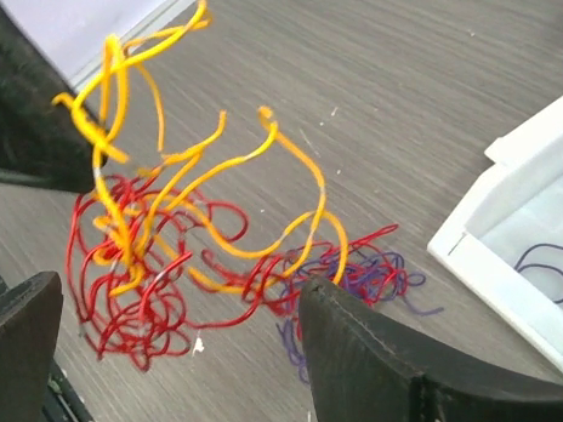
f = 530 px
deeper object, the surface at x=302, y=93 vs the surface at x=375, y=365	surface at x=302, y=93
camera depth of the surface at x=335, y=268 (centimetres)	42
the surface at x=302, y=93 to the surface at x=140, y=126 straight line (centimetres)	17
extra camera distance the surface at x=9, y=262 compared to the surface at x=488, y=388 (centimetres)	40
